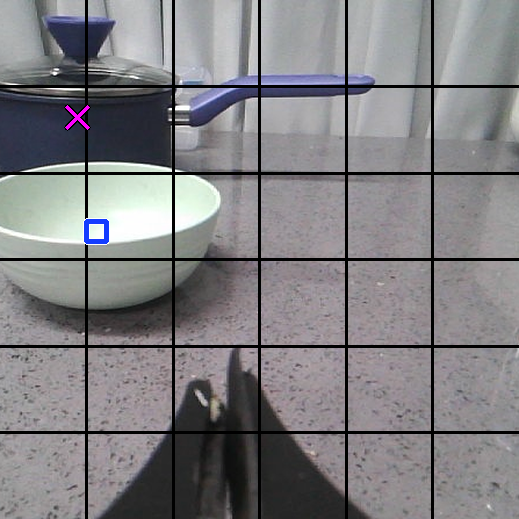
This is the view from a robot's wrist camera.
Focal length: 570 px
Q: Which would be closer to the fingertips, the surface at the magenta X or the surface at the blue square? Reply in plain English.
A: The surface at the blue square.
